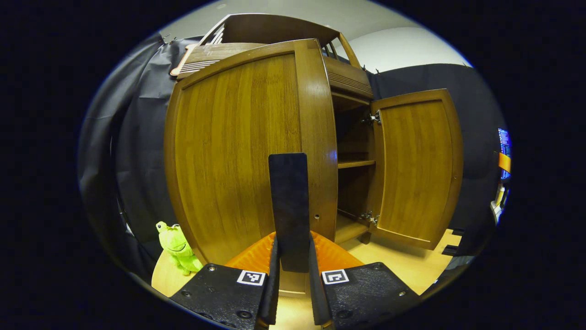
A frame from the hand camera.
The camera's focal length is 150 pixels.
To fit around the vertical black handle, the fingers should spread 28mm.
